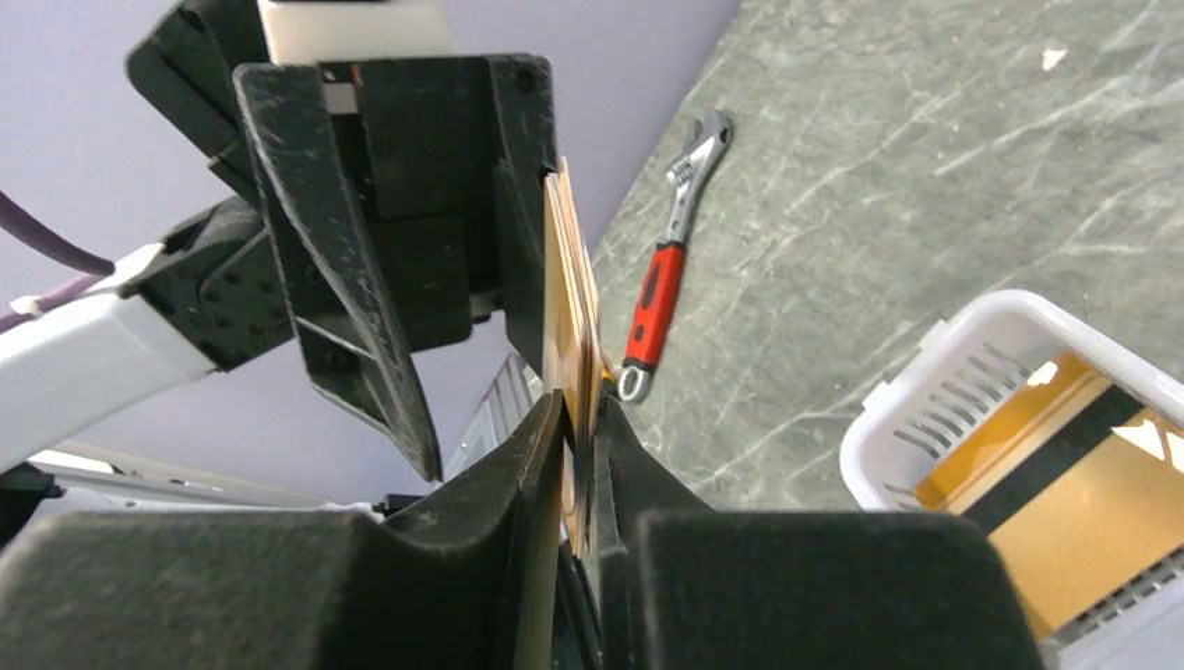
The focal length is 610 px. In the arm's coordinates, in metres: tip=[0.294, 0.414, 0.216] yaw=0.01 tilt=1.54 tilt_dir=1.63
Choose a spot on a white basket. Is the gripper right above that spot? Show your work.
White basket: at (985, 349)
Where the gripper would land: (998, 552)
Error right in the image ≈ 0.036 m (measured in the arm's xy plane; from this camera angle, the point appears left of the landing spot)
Error up in the image ≈ 0.068 m
Image right, in the arm's axes = (cos(yaw), sin(yaw)) = (cos(0.01), sin(0.01)) = (1.000, 0.010)
Image up, in the arm's axes = (-sin(yaw), cos(yaw)) = (-0.010, 1.000)
Move = error right × image right + error up × image up = 0.036 × (1.000, 0.010) + 0.068 × (-0.010, 1.000) = (0.035, 0.068) m
New position = tip + move = (0.294, 0.414) + (0.035, 0.068) = (0.329, 0.482) m
Distance to move = √(0.035² + 0.068²) = 0.076 m
Lined up (within 0.02 m)? 0.076 ≥ 0.02, so no
